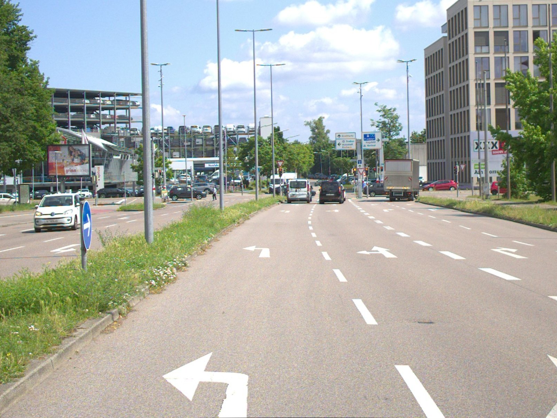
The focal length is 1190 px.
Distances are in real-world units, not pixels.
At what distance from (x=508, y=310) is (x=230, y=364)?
5.97 meters

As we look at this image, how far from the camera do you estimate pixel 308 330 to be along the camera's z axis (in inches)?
513

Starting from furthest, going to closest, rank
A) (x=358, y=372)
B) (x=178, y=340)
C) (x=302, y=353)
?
(x=178, y=340) → (x=302, y=353) → (x=358, y=372)

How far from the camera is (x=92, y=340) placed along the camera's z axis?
1115cm

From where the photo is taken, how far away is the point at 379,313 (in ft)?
48.5

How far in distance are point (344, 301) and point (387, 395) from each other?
7.33 metres

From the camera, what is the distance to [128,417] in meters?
8.05

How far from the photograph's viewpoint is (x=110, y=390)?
9113 millimetres

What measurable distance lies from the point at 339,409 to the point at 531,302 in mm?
8452

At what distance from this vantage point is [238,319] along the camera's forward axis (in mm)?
14021

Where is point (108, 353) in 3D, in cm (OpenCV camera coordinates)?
(-158, 133, 1108)

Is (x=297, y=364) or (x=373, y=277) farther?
(x=373, y=277)

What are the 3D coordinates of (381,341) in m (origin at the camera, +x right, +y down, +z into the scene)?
(1.04, 1.34, 12.10)

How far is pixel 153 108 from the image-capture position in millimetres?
26065

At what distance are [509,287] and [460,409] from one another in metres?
10.7

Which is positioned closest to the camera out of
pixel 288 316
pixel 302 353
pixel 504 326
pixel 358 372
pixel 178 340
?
pixel 358 372

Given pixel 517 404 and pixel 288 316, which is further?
pixel 288 316

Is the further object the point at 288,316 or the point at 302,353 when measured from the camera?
the point at 288,316

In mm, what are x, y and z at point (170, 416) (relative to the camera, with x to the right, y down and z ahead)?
(-730, 1387, 8041)

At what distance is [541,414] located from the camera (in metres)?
8.32

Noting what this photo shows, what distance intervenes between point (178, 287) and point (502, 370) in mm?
8859

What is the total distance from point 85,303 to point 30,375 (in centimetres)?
378

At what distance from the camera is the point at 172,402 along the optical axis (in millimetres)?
8586
